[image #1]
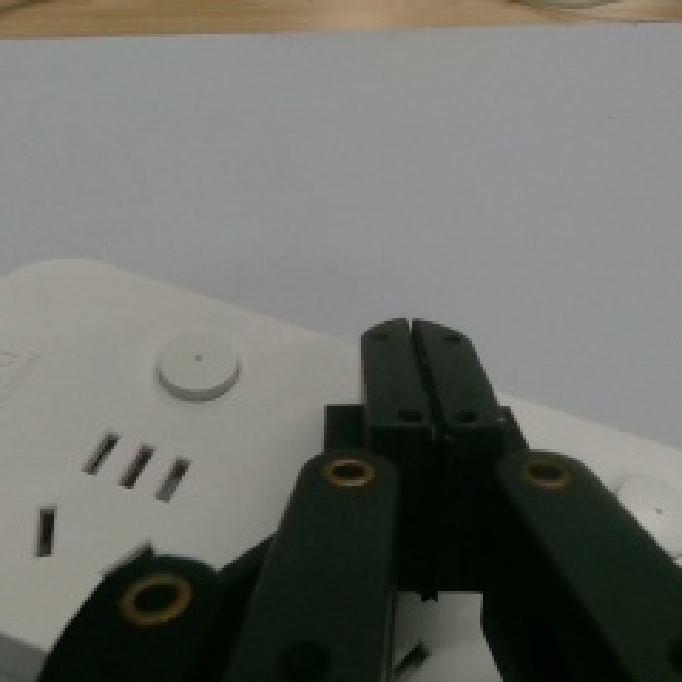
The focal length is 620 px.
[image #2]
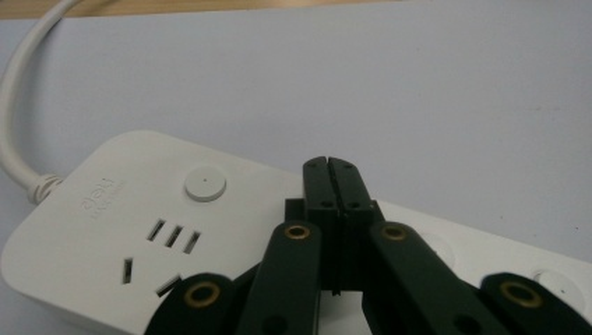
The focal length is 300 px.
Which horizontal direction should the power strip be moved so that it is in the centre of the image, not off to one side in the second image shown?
right
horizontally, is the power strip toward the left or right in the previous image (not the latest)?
left
